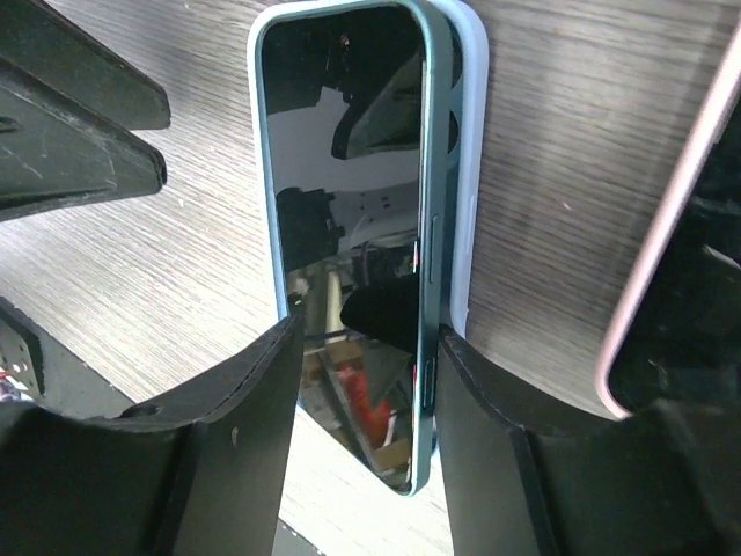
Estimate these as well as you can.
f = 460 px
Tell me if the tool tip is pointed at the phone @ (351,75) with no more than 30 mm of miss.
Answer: No.
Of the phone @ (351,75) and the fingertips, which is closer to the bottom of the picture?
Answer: The fingertips.
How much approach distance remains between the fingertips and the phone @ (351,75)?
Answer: 34 mm.
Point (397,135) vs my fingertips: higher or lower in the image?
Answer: Higher.
